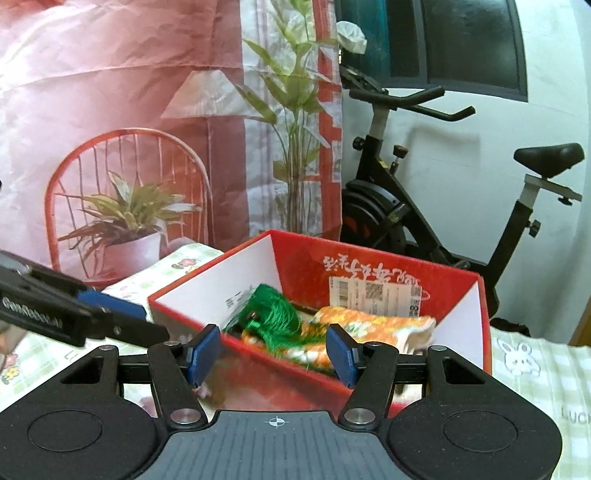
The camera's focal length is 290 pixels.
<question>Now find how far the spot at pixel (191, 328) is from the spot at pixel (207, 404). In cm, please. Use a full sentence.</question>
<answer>The spot at pixel (207, 404) and the spot at pixel (191, 328) sit about 10.7 cm from each other.</answer>
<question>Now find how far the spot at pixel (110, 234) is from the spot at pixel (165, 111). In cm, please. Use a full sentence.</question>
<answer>The spot at pixel (165, 111) and the spot at pixel (110, 234) sit about 30.2 cm from each other.</answer>
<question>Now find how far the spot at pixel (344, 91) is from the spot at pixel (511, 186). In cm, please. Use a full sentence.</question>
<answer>The spot at pixel (511, 186) and the spot at pixel (344, 91) sit about 77.2 cm from each other.</answer>
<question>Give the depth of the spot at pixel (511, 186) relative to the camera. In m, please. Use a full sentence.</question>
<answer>The spot at pixel (511, 186) has a depth from the camera of 0.909 m.</answer>
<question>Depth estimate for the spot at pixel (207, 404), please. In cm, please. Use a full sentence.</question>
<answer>Looking through the camera, the spot at pixel (207, 404) is about 26.7 cm away.</answer>
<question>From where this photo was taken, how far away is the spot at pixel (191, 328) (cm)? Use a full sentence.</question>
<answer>The estimated depth of the spot at pixel (191, 328) from the camera is 22.8 cm.</answer>
